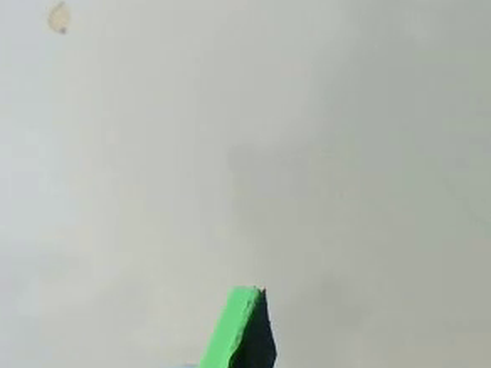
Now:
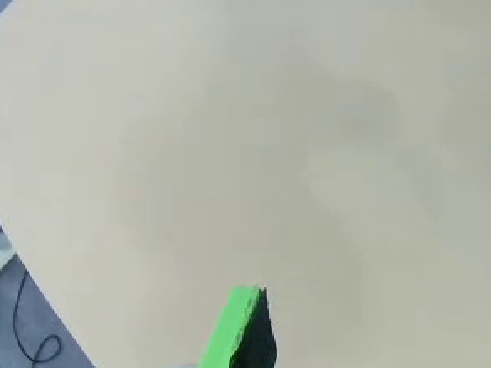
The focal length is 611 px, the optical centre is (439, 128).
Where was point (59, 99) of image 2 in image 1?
out of view
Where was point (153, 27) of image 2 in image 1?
[70, 95]
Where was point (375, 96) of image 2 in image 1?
[426, 297]
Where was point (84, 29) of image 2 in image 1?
out of view
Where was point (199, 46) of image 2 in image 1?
[130, 142]
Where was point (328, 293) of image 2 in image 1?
out of view
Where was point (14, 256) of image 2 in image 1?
hidden
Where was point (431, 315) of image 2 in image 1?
out of view
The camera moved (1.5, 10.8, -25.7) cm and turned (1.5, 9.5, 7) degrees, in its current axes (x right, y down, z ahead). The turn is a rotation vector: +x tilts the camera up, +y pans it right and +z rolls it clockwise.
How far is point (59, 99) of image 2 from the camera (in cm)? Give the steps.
Same point in image 1: out of view, so can't triangulate
Depth ≈ 49.7 cm
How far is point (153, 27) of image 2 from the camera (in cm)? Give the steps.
Same point in image 1: (70, 95)
Lens distortion: too large to triangulate
Depth ≈ 50.9 cm
